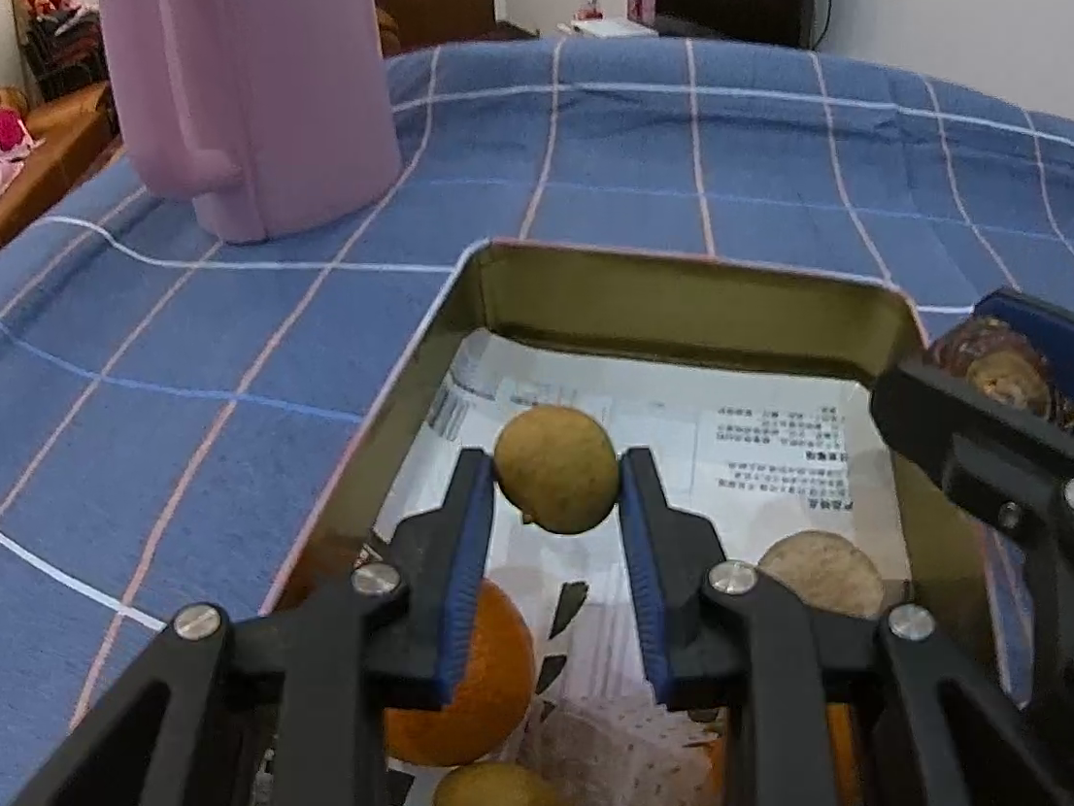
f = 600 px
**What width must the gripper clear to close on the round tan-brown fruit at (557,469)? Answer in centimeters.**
About 2.3 cm.

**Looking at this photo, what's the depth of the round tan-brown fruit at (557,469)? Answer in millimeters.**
Roughly 109 mm.

